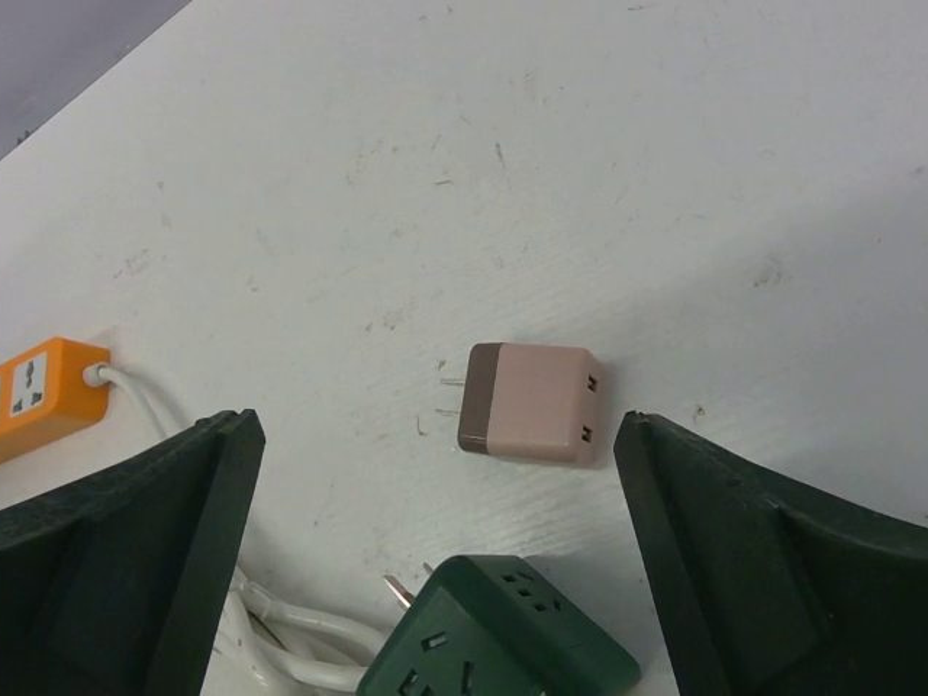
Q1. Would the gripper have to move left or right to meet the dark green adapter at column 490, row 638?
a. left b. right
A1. b.

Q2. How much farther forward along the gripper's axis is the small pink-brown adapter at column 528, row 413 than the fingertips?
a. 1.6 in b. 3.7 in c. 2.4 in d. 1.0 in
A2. a.

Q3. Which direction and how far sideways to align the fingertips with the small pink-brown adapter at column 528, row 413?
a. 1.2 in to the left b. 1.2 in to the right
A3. b.

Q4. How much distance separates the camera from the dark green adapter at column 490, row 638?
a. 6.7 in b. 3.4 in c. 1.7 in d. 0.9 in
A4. a.

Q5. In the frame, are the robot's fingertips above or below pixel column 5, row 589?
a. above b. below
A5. a.

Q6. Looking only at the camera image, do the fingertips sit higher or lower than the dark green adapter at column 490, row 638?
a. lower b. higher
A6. b.

